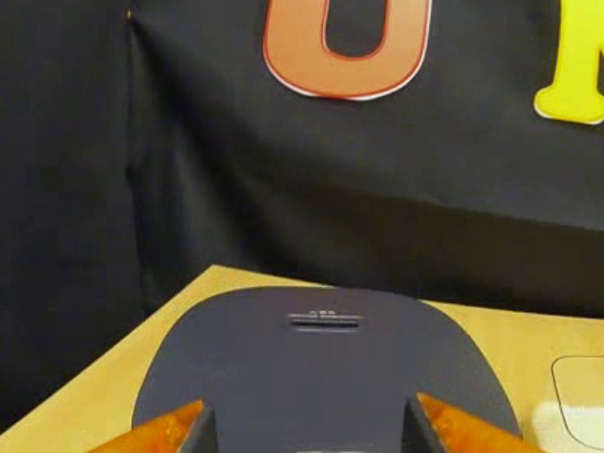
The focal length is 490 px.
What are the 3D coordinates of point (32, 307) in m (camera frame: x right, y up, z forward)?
(-0.536, -0.185, 0.821)

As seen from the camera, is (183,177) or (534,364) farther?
(183,177)

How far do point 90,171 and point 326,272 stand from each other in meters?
0.50

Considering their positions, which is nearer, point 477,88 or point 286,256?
point 477,88

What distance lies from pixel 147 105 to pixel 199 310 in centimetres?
67.4

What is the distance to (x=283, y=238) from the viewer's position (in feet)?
2.64

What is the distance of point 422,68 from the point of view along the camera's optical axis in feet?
2.09

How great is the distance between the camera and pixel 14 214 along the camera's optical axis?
2.466ft

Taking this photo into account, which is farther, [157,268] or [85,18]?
[157,268]

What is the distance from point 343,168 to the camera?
708mm

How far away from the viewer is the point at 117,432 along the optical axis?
389 mm

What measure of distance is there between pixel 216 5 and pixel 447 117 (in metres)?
0.47

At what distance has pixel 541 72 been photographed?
0.56 metres

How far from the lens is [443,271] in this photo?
2.361 feet

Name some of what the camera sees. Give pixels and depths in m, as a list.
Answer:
- rice cooker [322,384]: 0.235 m

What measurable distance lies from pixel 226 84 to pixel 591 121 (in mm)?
577

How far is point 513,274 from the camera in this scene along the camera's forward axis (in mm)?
675

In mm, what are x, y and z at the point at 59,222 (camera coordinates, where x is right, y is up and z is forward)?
(-464, 6, 821)
